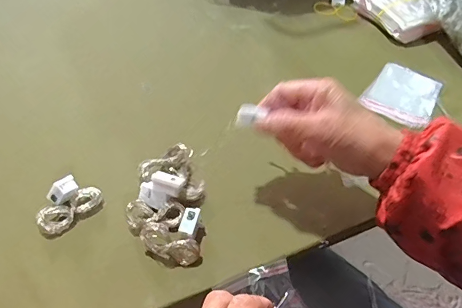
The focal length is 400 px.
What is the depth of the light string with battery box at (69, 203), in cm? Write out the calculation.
Edges: (39, 230), (101, 190)
Actual size ≈ 6.7 cm
Size in pixels = sqrt((101 - 39)^2 + (230 - 190)^2) = 74 px
Depth = focal length * actual size / size in pixels = 400 * 6.7 / 74 = 36.2 cm
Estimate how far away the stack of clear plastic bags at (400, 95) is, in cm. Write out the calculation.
Edges: (365, 89), (432, 118)
Actual size ≈ 8.6 cm
Size in pixels = sqrt((432 - 365)^2 + (118 - 89)^2) = 73 px
Depth = focal length * actual size / size in pixels = 400 * 8.6 / 73 = 47.1 cm
